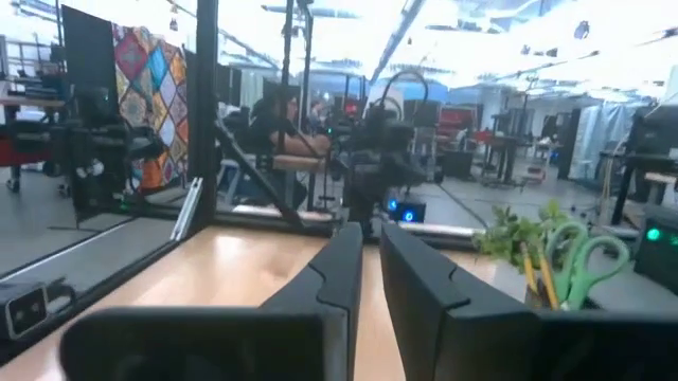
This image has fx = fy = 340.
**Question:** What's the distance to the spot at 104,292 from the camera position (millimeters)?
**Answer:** about 474 millimeters

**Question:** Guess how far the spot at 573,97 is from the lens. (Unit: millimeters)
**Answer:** about 4375 millimeters

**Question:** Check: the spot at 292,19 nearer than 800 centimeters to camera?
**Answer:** yes

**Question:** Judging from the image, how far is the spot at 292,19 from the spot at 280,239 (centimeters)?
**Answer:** about 374.9 centimeters

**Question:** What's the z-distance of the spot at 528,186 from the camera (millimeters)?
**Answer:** about 4639 millimeters

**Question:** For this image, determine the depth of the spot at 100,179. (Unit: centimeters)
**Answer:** about 70.6 centimeters

